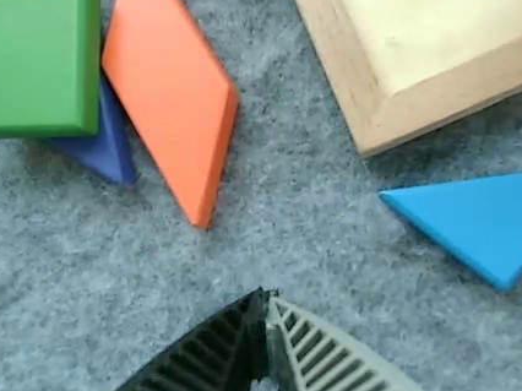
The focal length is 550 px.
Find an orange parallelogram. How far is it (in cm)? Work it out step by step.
Position in the image: (169, 79)
Opposite edges: (123, 108), (215, 54)
Size in the image = sqrt((215 - 123)^2 + (108 - 54)^2) = 107 px
Actual size ≈ 2.5 cm
Distance from the camera = focal length * actual size / size in the image = 550 * 2.5 / 107 = 12.9 cm
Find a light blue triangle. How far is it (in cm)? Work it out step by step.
Position in the image: (499, 218)
Opposite edges: (491, 176), (506, 288)
Size in the image = sqrt((506 - 491)^2 + (288 - 176)^2) = 113 px
Actual size ≈ 2.3 cm
Distance from the camera = focal length * actual size / size in the image = 550 * 2.3 / 113 = 11.2 cm
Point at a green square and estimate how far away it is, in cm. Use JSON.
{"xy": [26, 60], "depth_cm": 12.7}
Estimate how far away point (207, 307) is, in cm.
13.3
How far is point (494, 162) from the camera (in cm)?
12.1
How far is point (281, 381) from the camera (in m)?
0.10
